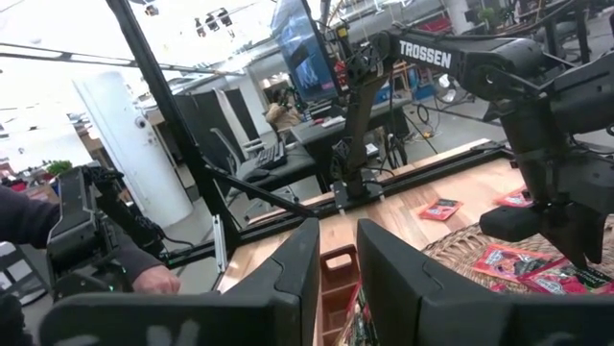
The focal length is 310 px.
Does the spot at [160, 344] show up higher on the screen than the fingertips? no
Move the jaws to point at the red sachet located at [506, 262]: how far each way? 26.7 cm to the right / 21.2 cm down
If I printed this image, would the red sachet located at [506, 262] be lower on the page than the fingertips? yes
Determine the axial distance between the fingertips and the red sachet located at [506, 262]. 26.7 cm
